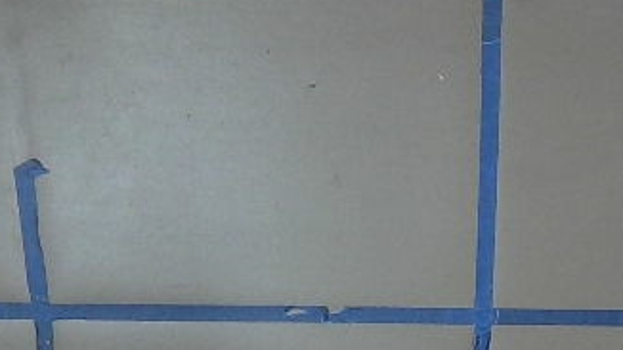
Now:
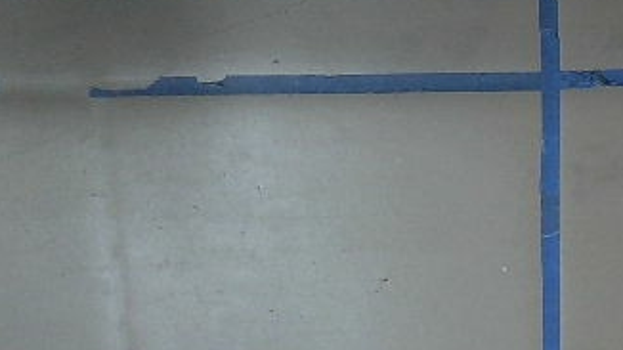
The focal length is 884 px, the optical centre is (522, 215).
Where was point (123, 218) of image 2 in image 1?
[21, 5]
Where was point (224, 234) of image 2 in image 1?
[136, 27]
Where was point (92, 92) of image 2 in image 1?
out of view
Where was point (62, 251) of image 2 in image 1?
out of view
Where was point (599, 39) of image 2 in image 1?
out of view
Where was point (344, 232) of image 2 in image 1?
[270, 30]
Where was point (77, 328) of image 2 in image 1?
out of view
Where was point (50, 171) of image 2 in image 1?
out of view
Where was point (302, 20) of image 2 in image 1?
out of view
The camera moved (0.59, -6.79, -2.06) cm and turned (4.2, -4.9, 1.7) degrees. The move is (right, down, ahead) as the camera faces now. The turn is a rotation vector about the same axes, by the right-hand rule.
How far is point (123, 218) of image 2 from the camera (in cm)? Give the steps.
In image 1: (21, 5)
Lens distortion: small
Without the rotation = (21, 5) rotated by (-4.2, 4.9, -1.7) degrees = (118, 93)
Disparity in y = 93 − 218 = -125 px
Pixels from centre = 93 − 215 = -122 px
Depth = (focal length × move down − pixels from centre × move ahead) / disparity = (884 × (-6.79) − (-122) × (-2.06)) / (-125) = (-6002.36 − 251.32) / (-125) = -6253.68 / (-125) = 50.0 cm
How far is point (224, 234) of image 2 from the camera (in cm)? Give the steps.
In image 1: (136, 27)
Lens distortion: small
Without the rotation = (136, 27) rotated by (-4.2, 4.9, -1.7) degrees = (223, 109)
Disparity in y = 109 − 234 = -125 px
Pixels from centre = 109 − 215 = -106 px
Depth = (focal length × move down − pixels from centre × move ahead) / disparity = (884 × (-6.79) − (-106) × (-2.06)) / (-125) = (-6002.36 − 218.36) / (-125) = -6220.72 / (-125) = 49.8 cm
